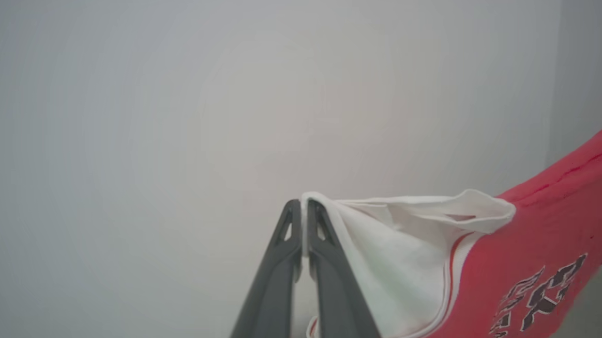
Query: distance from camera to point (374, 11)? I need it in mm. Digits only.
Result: 397
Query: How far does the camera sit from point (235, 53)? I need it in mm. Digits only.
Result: 373
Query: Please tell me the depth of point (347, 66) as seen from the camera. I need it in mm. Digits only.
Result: 407
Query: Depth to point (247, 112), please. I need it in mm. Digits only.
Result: 403
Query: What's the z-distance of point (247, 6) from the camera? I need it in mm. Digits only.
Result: 369
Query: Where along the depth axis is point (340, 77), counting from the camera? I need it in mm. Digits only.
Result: 413
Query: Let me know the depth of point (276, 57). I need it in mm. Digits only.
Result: 382
